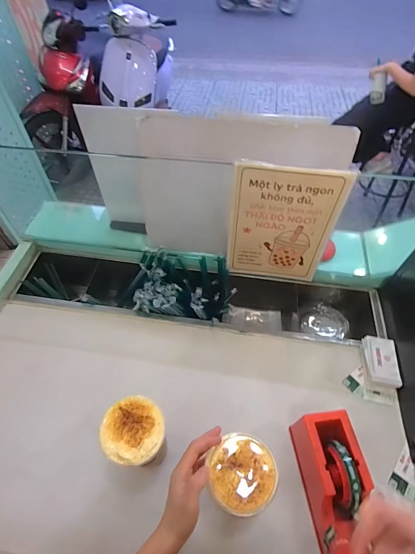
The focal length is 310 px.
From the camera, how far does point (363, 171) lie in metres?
2.195

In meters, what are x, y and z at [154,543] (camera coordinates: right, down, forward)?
(-0.061, 0.306, 0.347)

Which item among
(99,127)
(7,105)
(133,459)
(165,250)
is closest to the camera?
(133,459)

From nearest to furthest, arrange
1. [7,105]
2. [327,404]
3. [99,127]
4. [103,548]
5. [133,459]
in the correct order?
1. [133,459]
2. [103,548]
3. [327,404]
4. [99,127]
5. [7,105]

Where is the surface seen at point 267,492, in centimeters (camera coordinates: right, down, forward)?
(7.4, 26.7, 37.9)

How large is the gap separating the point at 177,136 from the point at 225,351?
1.469 ft

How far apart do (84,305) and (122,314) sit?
96mm

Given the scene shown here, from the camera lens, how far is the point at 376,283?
73.3 centimetres

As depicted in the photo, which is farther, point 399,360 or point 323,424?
point 399,360

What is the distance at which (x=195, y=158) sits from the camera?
0.658m

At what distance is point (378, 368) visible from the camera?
608 mm

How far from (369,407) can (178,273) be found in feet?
1.623

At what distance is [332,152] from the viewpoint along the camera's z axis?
0.600m

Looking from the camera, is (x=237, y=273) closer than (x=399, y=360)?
No

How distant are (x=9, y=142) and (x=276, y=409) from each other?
1.975 m

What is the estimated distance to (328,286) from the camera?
2.516ft

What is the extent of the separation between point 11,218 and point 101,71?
1211mm

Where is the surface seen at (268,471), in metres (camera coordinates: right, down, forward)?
(0.078, 0.248, 0.391)

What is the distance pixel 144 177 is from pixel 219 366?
0.429 metres

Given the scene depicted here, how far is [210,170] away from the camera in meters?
0.683

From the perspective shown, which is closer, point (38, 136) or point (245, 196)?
point (245, 196)

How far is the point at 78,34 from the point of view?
7.209 ft

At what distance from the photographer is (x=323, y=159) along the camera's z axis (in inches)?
23.92
